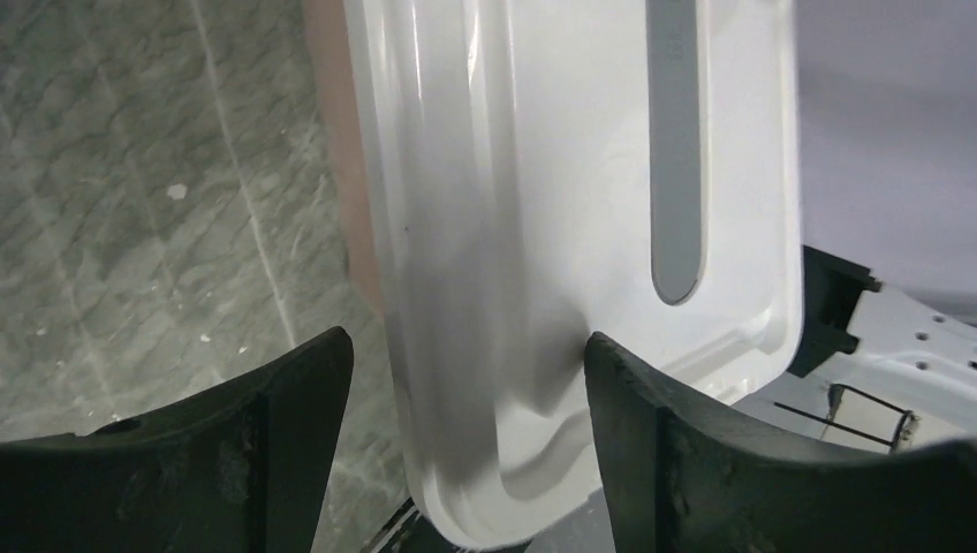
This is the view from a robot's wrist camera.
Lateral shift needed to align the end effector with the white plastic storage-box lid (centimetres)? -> 2.8 centimetres to the right
